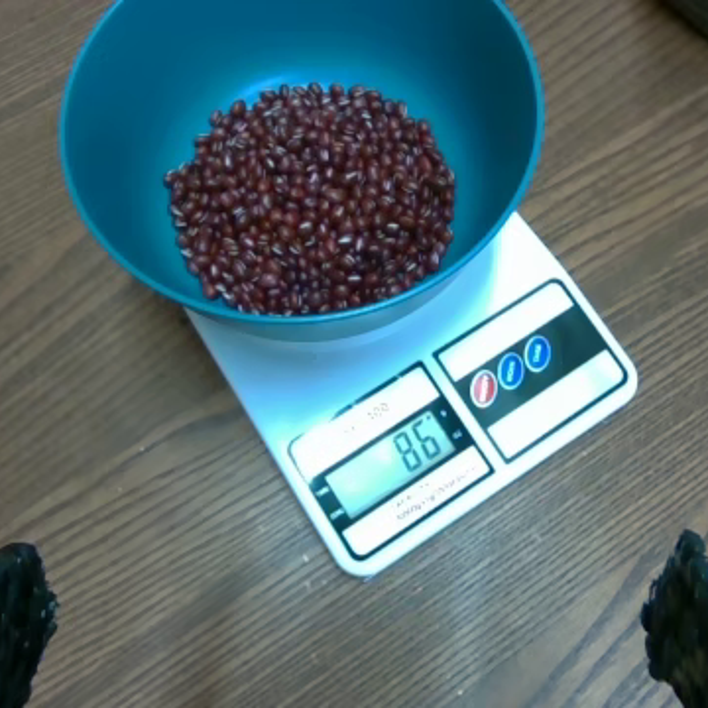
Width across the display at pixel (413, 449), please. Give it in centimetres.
2.1 cm
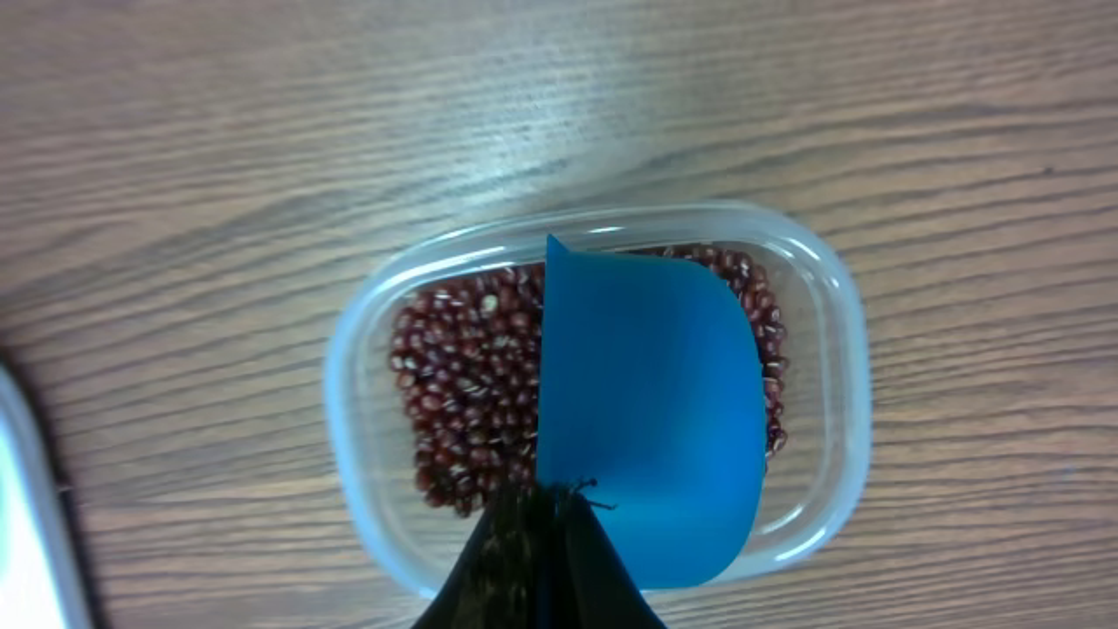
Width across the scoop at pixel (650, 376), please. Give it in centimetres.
4.5 cm
